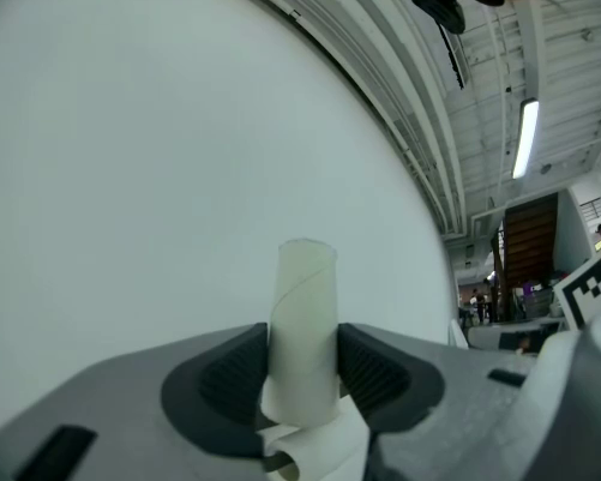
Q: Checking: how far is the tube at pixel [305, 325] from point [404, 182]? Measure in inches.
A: approx 59.9 in
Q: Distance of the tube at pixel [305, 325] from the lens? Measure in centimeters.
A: Somewhere near 10.6 cm.
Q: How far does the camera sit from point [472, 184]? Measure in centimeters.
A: Around 201.5 cm.
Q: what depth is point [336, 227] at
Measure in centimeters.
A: Approximately 42.0 cm.
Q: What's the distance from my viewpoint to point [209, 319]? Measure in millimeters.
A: Estimated at 191 mm.
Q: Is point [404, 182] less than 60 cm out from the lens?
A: no
